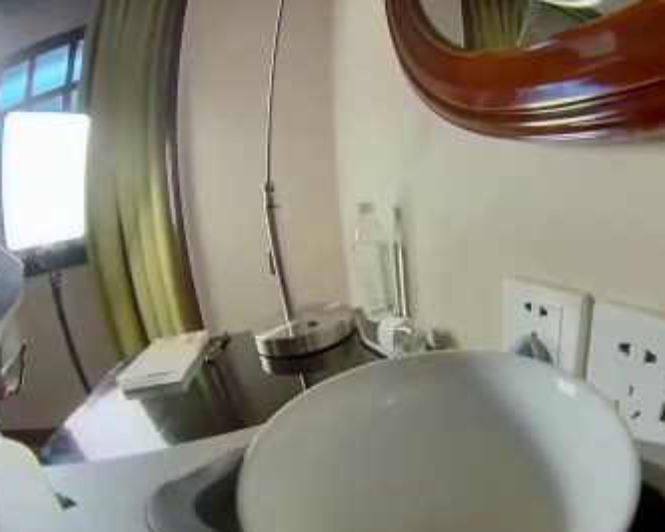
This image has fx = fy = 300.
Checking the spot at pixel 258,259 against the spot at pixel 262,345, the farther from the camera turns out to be the spot at pixel 258,259.
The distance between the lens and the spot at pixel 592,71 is 9.9 cm.
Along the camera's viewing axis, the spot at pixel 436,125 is 33.9 cm out.
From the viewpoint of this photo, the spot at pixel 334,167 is 117.0 cm away.
